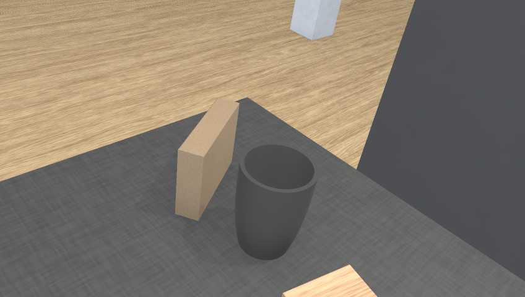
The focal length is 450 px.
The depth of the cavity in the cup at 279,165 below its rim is 7 cm.
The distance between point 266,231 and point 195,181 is 6 cm.
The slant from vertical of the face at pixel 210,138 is 89 deg.
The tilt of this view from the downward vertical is 54 deg.
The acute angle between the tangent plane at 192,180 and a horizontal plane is 90 deg.
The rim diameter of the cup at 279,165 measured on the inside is 5 cm.
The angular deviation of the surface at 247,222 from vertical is 4 deg.
